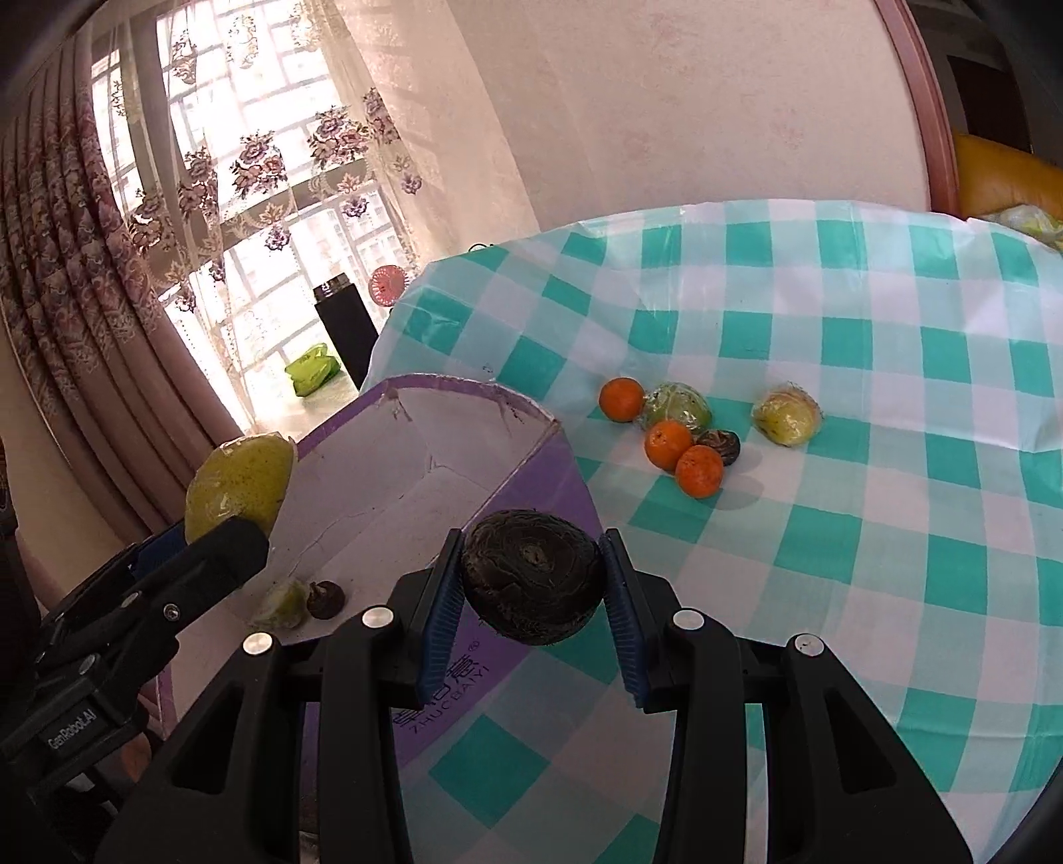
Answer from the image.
If the picture were gradually cropped from its left side, which of the green fruit @ 673,400 or the yellow fruit @ 245,475 would survive longer?
[A] the yellow fruit
[B] the green fruit
B

Splitting the image with a vertical line between the dark wrinkled fruit @ 725,442 and the yellow fruit @ 245,475, is the yellow fruit @ 245,475 in the left or right part?
[A] left
[B] right
A

If this photo were flipped upside down, would the dark wrinkled fruit @ 725,442 appear below the dark round fruit @ 533,574?
[A] yes
[B] no
A

The arm must reach the dark wrinkled fruit @ 725,442, starting from the dark round fruit @ 533,574; which direction across the image is that, right or left?
[A] right
[B] left
A

